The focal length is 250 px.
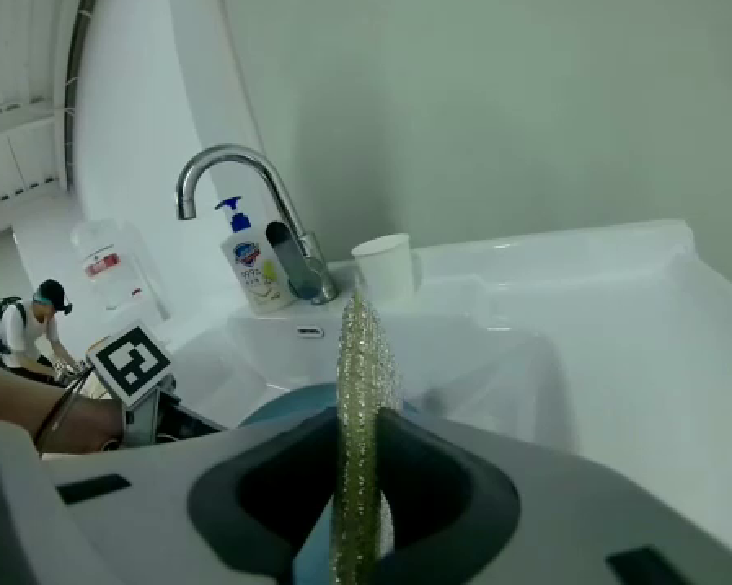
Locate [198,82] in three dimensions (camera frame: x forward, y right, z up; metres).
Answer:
(0.404, -0.399, 0.498)

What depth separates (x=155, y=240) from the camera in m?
0.78

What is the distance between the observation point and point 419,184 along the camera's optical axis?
44.0 cm

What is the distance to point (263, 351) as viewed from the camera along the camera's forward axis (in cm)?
42.3

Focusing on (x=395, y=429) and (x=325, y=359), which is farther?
(x=325, y=359)

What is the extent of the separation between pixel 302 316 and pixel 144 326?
20.7 cm

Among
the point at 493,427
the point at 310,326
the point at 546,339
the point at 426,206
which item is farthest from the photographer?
the point at 426,206

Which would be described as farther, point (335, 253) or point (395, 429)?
point (335, 253)

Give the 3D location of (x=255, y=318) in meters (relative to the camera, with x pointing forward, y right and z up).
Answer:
(0.409, -0.194, -0.046)

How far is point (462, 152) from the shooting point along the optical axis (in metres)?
0.38

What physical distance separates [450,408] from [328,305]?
0.22 meters

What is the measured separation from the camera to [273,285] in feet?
1.28

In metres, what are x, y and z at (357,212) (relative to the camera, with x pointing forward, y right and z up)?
(0.527, -0.018, 0.177)

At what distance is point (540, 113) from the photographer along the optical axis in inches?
11.47

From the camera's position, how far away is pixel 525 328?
0.711ft

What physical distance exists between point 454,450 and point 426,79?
1.677ft

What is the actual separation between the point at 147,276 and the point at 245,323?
1.12 meters

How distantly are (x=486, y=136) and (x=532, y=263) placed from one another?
24.2 cm

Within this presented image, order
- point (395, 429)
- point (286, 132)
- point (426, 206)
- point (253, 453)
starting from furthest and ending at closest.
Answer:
point (286, 132), point (426, 206), point (395, 429), point (253, 453)

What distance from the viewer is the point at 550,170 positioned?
12.79 inches

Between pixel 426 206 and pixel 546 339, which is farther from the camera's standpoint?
pixel 426 206

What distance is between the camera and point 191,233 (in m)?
0.60

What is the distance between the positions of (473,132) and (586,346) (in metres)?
0.37
